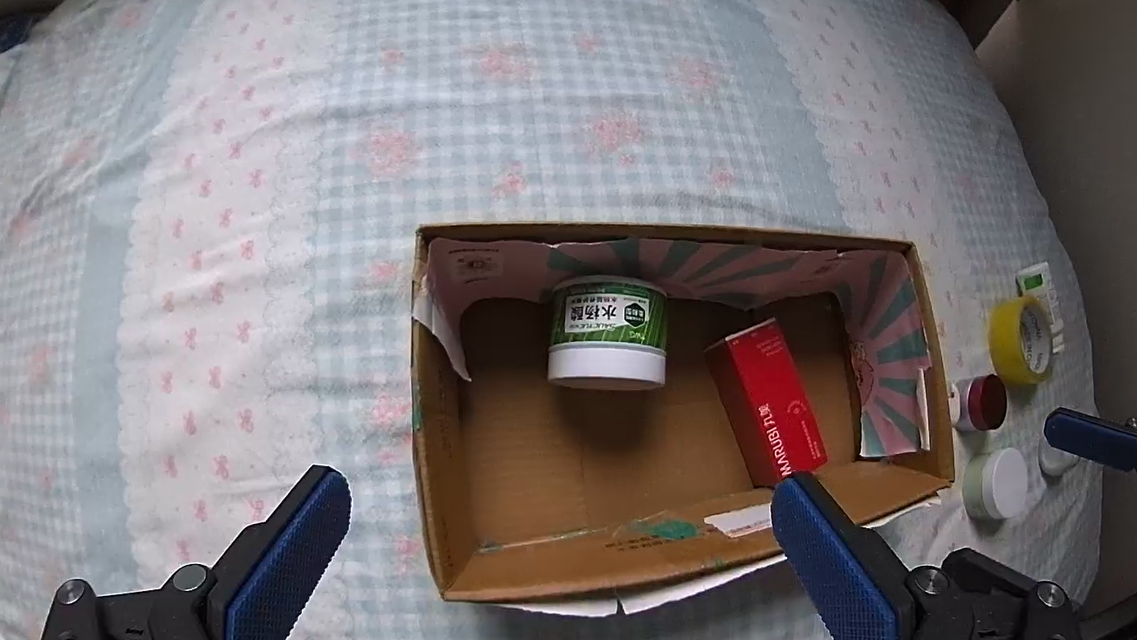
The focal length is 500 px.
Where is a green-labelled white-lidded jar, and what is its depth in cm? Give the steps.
Pixel: (610, 322)
Edges: (551, 331), (665, 334)
Size in pixels = √((665 − 551)² + (334 − 331)²) = 114 px
Real size ≈ 6.4 cm
Distance = focal length × real size / size in pixels = 500 × 6.4 / 114 = 28.1 cm
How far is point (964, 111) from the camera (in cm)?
46.0
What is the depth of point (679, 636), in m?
0.291
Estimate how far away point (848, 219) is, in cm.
38.5
